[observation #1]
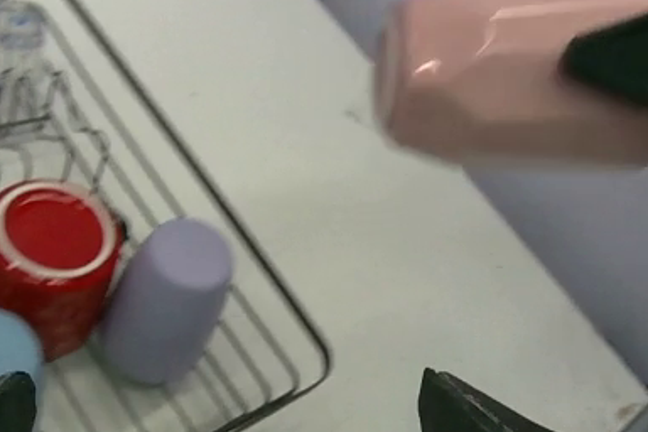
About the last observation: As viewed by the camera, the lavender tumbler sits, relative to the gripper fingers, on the left.
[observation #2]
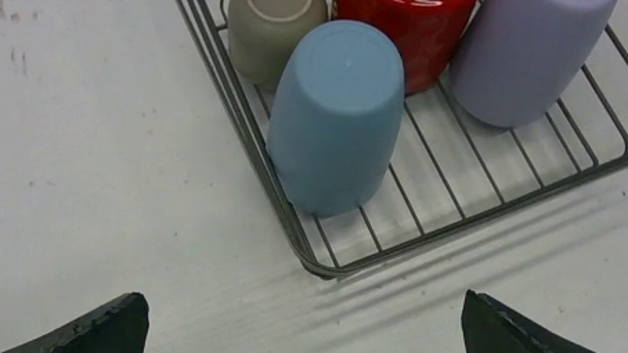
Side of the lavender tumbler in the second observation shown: right.
